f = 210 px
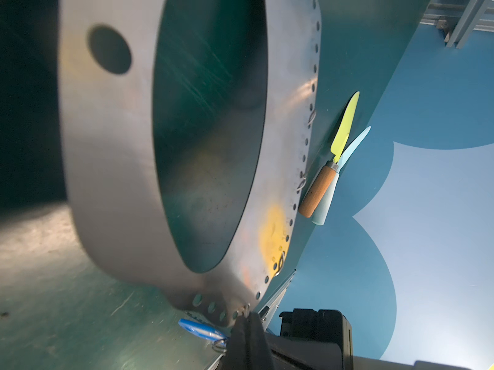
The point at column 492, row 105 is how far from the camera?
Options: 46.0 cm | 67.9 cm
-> 46.0 cm
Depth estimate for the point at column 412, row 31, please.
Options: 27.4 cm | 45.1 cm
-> 45.1 cm
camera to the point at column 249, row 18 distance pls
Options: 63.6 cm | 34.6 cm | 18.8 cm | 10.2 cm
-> 10.2 cm
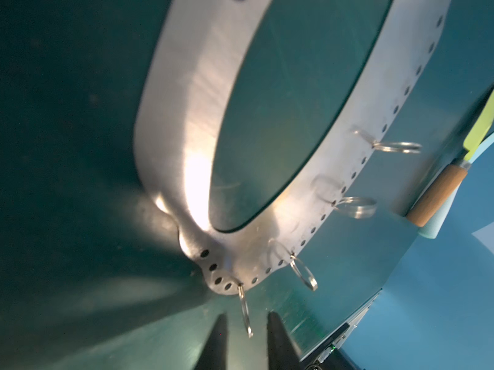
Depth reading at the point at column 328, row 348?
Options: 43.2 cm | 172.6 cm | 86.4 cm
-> 43.2 cm
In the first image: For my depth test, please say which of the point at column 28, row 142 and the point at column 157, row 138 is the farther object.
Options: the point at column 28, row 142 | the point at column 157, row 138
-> the point at column 157, row 138
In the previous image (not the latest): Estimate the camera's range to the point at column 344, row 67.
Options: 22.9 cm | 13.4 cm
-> 22.9 cm
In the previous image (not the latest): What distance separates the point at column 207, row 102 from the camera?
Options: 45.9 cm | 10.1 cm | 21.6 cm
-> 10.1 cm
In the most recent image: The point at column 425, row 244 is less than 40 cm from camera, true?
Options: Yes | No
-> No
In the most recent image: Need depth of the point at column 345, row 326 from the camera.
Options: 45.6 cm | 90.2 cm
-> 45.6 cm
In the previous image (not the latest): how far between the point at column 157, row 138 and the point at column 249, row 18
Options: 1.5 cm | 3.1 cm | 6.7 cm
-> 6.7 cm
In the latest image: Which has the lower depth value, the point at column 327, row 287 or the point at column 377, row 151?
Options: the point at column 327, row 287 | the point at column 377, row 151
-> the point at column 377, row 151
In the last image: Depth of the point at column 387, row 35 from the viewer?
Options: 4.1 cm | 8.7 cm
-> 8.7 cm
